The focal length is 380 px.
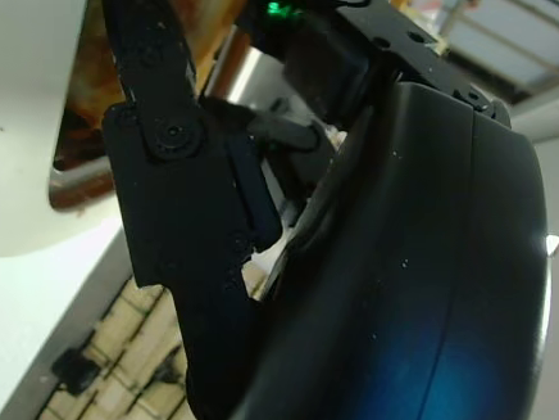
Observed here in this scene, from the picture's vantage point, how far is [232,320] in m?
0.07

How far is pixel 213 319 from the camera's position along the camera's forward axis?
0.236 feet

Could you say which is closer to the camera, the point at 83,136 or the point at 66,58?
the point at 66,58

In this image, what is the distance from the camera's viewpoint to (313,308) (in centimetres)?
6.3

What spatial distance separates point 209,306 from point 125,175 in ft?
0.10

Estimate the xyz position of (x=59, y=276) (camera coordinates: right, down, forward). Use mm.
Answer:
(-282, 85, 498)

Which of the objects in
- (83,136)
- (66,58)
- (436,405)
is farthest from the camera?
(83,136)

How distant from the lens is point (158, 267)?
0.239 feet

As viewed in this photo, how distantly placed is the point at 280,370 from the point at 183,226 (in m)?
0.03

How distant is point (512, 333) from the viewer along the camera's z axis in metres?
0.06

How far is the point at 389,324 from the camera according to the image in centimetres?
5.8

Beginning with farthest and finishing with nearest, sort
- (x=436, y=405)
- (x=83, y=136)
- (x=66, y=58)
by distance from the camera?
(x=83, y=136), (x=66, y=58), (x=436, y=405)

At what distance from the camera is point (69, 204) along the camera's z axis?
0.371 feet

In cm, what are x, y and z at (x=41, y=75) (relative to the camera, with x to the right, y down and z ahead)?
(-5.0, -2.8, 7.7)

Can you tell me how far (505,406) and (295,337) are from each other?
3.2cm

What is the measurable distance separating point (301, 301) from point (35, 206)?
0.258 feet

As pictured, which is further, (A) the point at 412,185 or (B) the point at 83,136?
(B) the point at 83,136

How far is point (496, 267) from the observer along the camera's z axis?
0.06 meters

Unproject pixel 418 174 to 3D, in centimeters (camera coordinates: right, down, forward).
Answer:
(2.3, -0.6, 6.5)

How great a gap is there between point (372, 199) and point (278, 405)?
35 millimetres

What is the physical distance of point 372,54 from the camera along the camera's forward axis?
9.0cm

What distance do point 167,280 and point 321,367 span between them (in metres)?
0.03

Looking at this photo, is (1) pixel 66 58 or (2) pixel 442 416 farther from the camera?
(1) pixel 66 58
